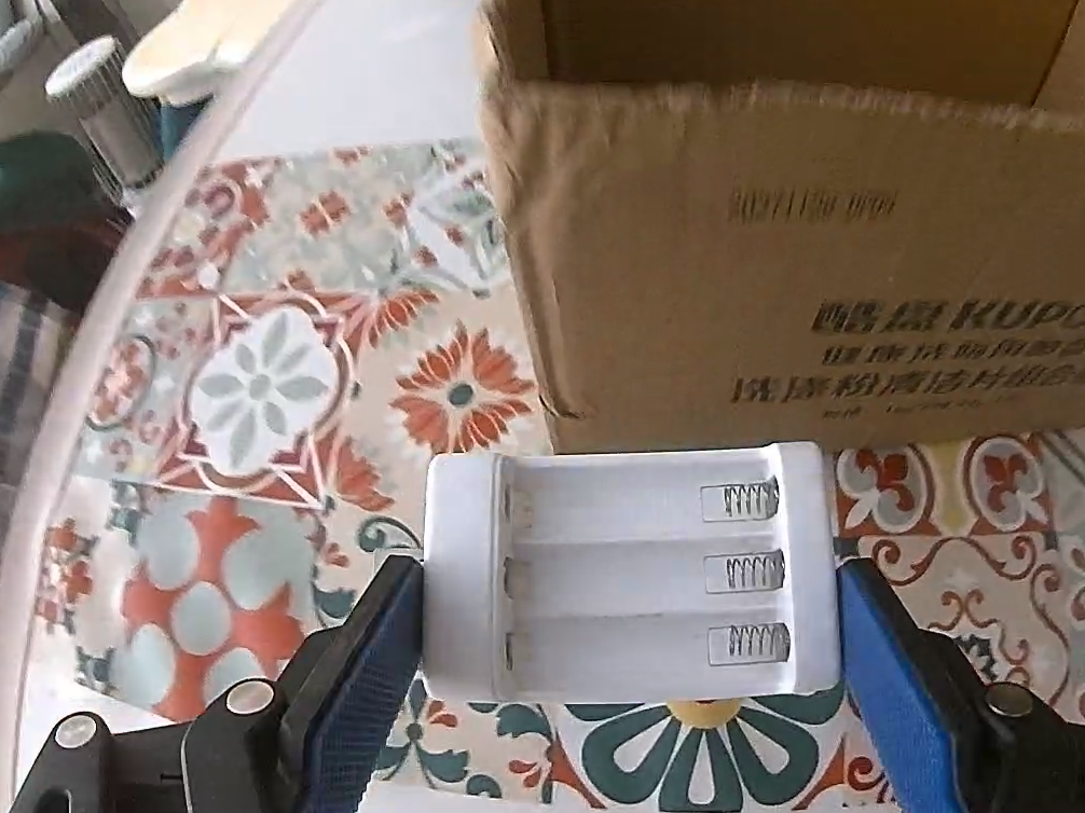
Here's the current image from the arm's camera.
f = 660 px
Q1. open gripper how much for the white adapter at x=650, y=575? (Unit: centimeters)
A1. Around 4.5 cm across.

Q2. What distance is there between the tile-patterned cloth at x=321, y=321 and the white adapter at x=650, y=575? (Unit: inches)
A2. Somewhere around 8.4 in.

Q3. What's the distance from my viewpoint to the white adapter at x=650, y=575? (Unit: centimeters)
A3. 11.4 cm or so.

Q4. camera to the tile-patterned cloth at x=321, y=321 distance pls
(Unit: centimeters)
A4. The depth is 26.4 cm.

